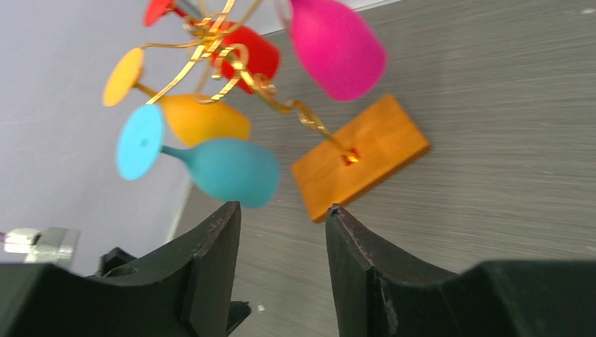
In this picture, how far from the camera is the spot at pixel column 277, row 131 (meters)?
Approx. 0.699 m
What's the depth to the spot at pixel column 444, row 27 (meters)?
Approx. 0.558 m
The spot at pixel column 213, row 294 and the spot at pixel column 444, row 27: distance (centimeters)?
Approx. 59.6 cm
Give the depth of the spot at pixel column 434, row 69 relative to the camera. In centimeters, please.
Approx. 53.9 cm
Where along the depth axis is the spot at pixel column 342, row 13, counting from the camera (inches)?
Approx. 12.7 in
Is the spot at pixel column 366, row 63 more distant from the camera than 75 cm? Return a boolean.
False
